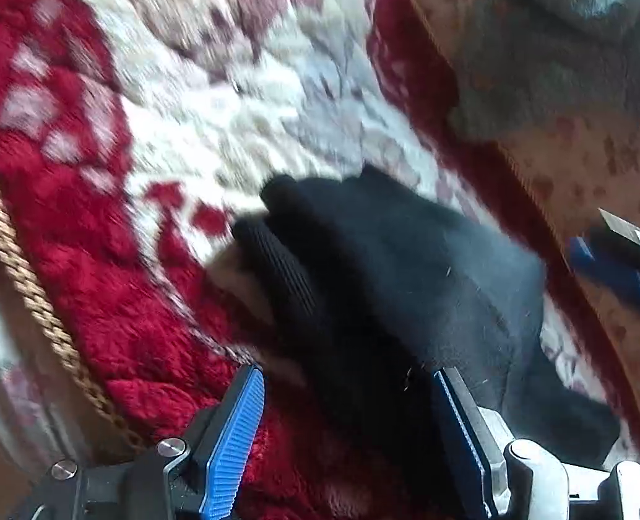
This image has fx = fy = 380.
Prompt: Figure out the depth difference between pixel (249, 205) and the closer black pants @ (402, 276)
[millimetres] A rough figure will do. Just the number.
Response: 48

Prompt: Figure out the depth difference between the floral sofa cover @ (203, 84) and the closer pixel (278, 422)
[millimetres] A rough figure will do. Just the number.
Response: 84

Prompt: Figure out the depth difference between pixel (593, 188) and the closer pixel (602, 72)
[millimetres] A rough figure will do. Just the number.
Response: 68

